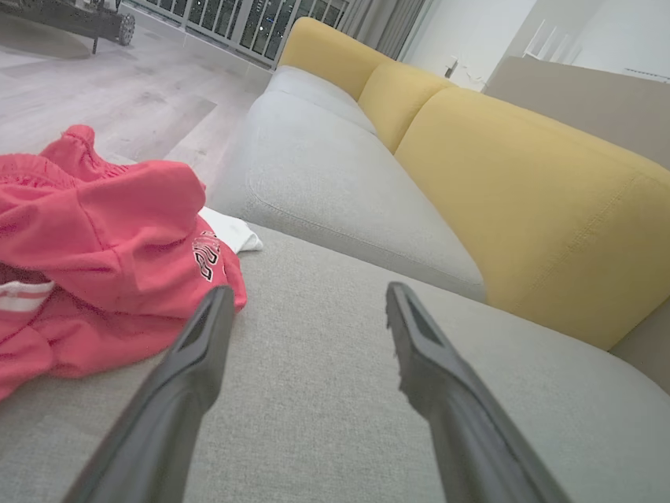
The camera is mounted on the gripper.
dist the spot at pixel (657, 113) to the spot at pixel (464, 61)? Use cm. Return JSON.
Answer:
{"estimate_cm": 140.4}
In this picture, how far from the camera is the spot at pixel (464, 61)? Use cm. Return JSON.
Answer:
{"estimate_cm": 223.0}
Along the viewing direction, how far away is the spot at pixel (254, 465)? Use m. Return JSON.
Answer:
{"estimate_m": 0.222}
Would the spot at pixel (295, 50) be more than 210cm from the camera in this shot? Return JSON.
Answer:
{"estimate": true}
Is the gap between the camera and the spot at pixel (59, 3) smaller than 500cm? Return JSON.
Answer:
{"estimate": true}
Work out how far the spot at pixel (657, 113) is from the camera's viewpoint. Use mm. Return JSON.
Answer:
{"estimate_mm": 1027}
